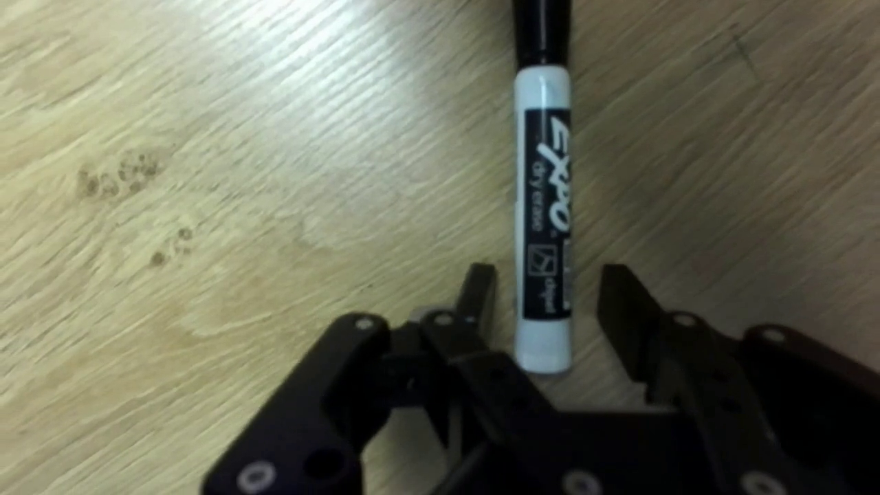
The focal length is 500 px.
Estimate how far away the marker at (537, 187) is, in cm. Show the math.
Actual size: about 1.6 cm
Edges: (517, 187), (571, 187)
Size in pixels = 571 - 517 = 54 px
Distance from the camera = focal length * actual size / size in pixels = 500 * 1.6 / 54 = 14.8 cm
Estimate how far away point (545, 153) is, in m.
0.146
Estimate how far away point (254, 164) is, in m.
0.158
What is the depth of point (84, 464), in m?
0.170
